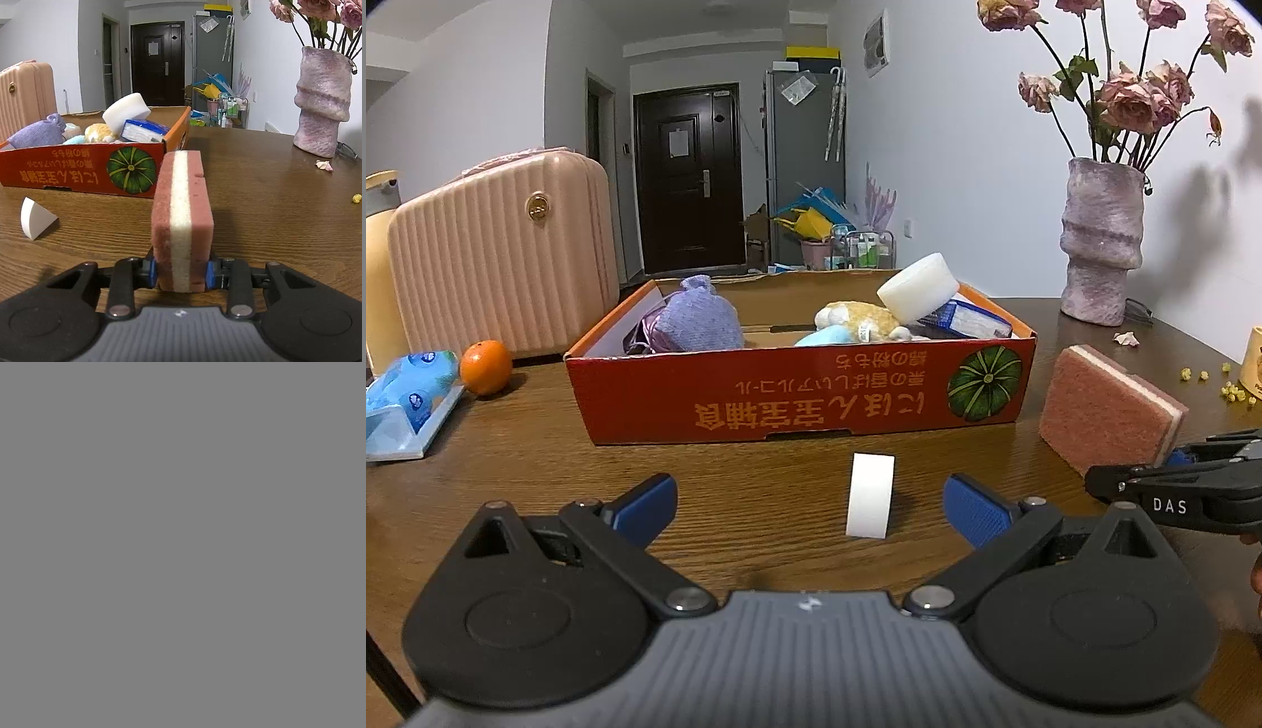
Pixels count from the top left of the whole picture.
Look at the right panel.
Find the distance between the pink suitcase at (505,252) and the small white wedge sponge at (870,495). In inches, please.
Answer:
around 17.2 inches
